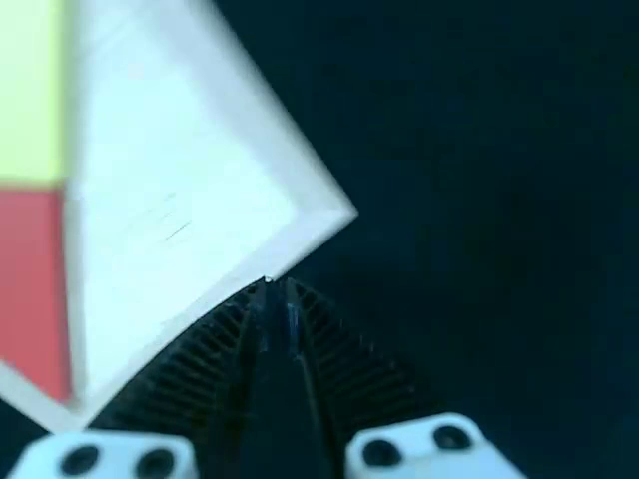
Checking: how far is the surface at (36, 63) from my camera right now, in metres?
0.127m
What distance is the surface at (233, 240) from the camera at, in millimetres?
150mm
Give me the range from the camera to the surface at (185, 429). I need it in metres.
0.080m
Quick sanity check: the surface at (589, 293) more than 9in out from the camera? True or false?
false
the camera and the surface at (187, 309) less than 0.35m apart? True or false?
true
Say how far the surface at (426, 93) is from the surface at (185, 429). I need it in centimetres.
12.2cm
